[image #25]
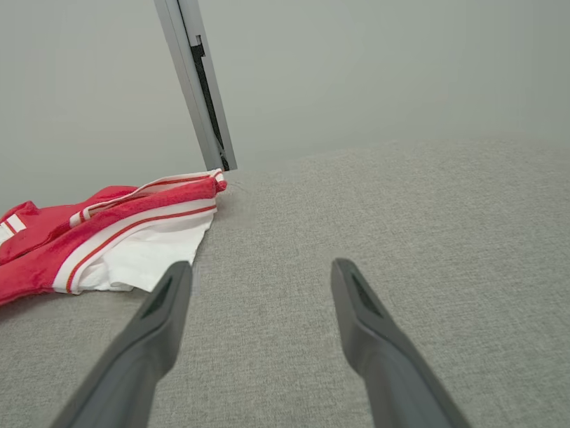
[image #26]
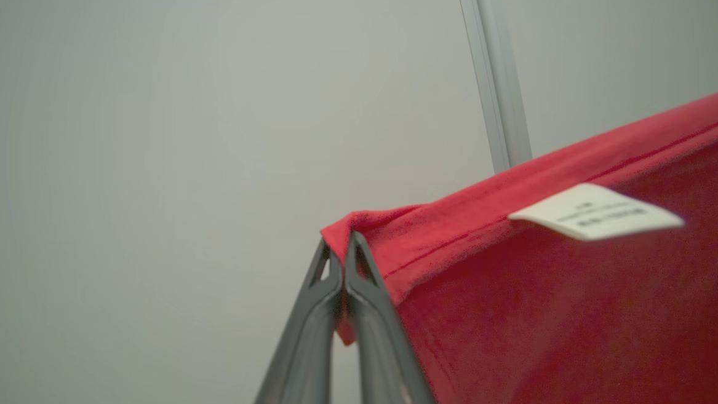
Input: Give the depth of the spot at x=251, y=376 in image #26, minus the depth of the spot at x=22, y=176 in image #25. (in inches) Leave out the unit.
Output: -11.5
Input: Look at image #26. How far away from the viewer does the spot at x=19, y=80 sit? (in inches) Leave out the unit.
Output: 13.9
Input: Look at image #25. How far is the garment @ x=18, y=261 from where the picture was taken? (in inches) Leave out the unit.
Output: 10.2
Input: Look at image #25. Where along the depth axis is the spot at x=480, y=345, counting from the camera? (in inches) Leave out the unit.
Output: 7.2
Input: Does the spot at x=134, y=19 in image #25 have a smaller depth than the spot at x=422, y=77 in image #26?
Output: No
